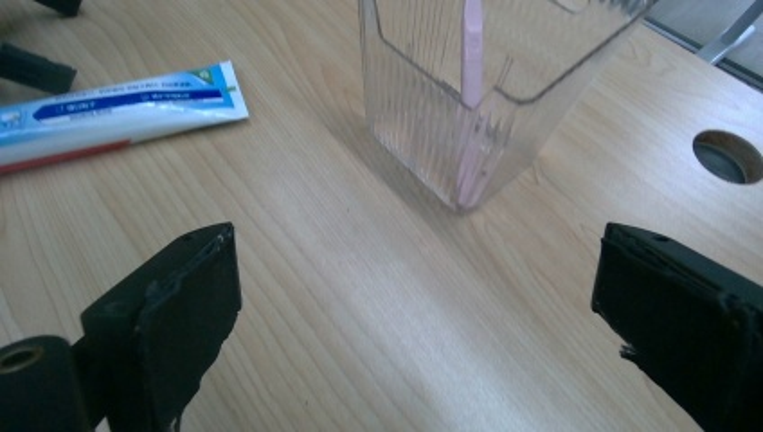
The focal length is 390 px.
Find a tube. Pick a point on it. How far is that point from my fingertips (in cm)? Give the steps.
Where the fingertips would meet: pixel (411, 238), depth ≈ 11.2 cm
Tube: pixel (67, 126), depth ≈ 24.2 cm
Forward = object depth - fingertip depth = 24.2 - 11.2 = 13.0 cm
Right of the fingertips ≈ -20.4 cm
Down from the fingertips ≈ -6.2 cm
Distance = √(forward² + right² + down²) = √(13.0² + (-20.4)² + (-6.2)²) = 25.0 cm
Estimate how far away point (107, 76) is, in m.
0.300
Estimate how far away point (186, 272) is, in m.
0.069
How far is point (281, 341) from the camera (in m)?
0.210
